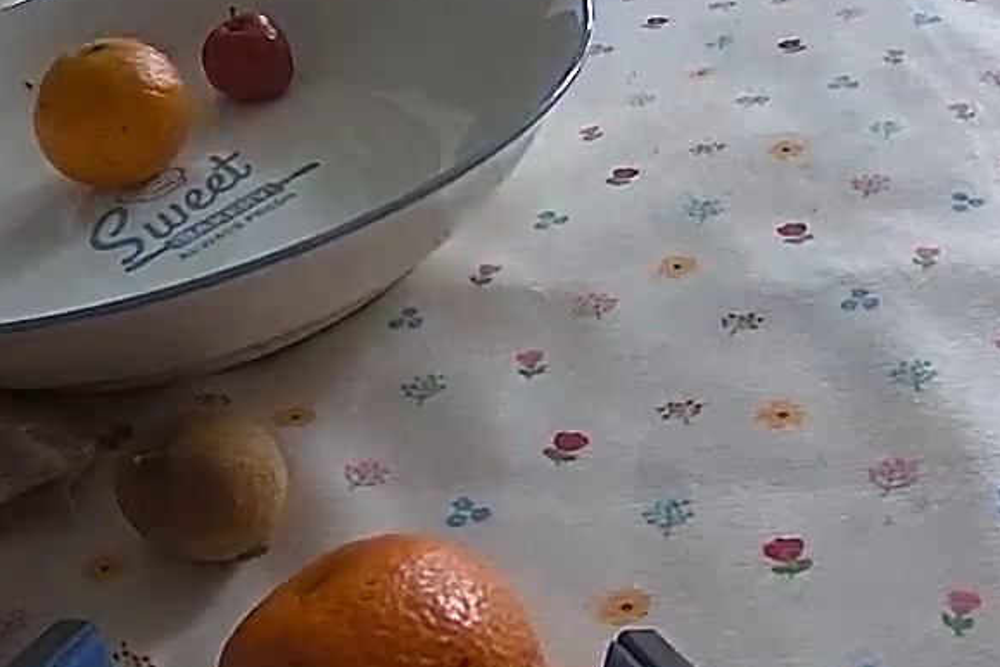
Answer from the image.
(1) Suppose scene points in front of the lens get negative z values. Which object's z is the minimum of the two, the small red fruit near x=246, y=54 or the brown round fruit near x=206, y=482?
Solution: The small red fruit.
(2) If a point cloud filter discards everything beyond a cutoff distance, which of the small red fruit near x=246, y=54 or the brown round fruit near x=206, y=482 could survive while the other is cut?
Solution: The brown round fruit.
(3) In pixel coordinates with the origin at the top-left and y increasing downward, which has the smaller y value: the small red fruit near x=246, y=54 or the brown round fruit near x=206, y=482?
Solution: The small red fruit.
(4) Which direction, left or right, would you tug the small red fruit near x=246, y=54 to get it farther from the middle of the image?
Solution: Left.
(5) Viewing this photo on a small screen that starts at the top and scrolls down, which of the brown round fruit near x=206, y=482 or the small red fruit near x=246, y=54 comes into view last?
Solution: The brown round fruit.
